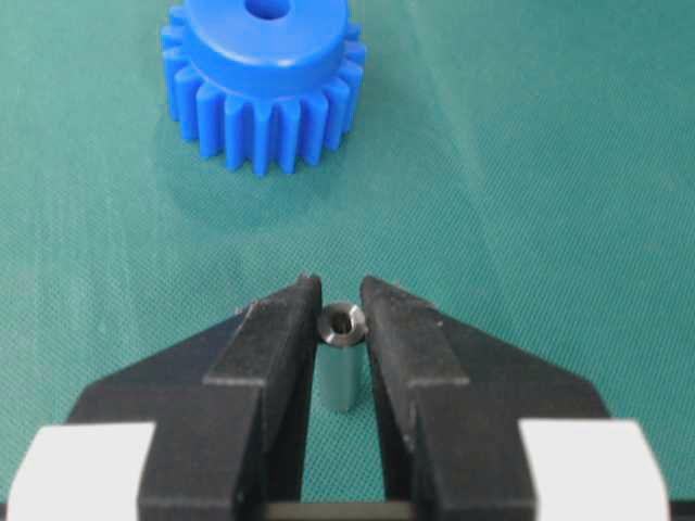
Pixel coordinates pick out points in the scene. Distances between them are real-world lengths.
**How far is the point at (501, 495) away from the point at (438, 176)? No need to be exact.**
189 mm.

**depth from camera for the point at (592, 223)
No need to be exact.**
245 mm.

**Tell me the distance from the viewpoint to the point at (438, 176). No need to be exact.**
246 mm.

